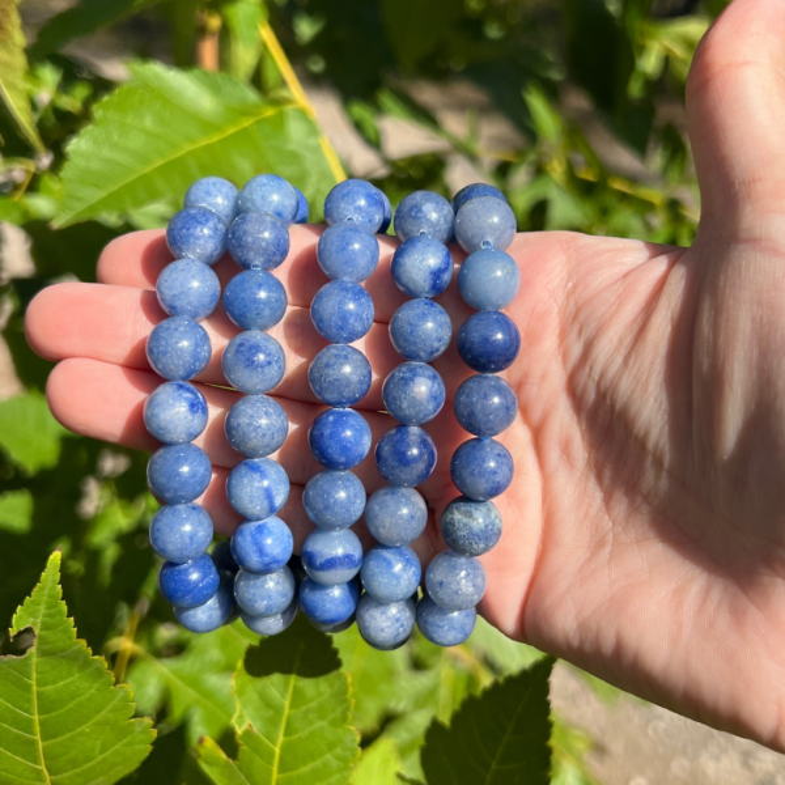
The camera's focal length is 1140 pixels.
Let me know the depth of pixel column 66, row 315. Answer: 19.0cm
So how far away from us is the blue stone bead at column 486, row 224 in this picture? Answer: 18.7cm
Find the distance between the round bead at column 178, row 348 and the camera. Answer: 17.9cm
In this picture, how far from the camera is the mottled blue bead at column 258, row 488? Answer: 17.9cm
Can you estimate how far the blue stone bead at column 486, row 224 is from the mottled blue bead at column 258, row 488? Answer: 5.7cm
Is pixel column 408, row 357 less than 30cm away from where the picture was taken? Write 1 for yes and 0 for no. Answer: 1
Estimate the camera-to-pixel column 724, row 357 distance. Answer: 17.1cm
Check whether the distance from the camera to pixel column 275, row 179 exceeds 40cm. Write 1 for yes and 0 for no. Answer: 0
